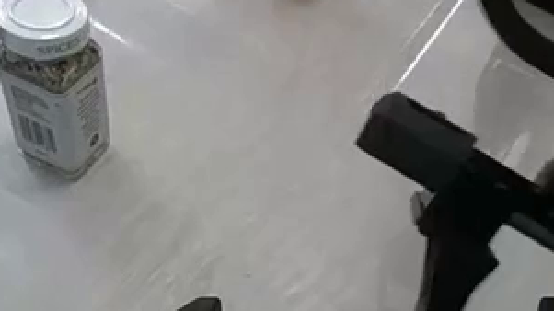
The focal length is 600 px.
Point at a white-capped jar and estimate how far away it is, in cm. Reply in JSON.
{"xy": [46, 52], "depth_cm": 29.9}
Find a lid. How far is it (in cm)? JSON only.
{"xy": [39, 13], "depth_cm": 30.2}
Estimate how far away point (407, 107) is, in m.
0.191
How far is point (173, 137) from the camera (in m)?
0.415
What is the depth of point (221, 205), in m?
0.391
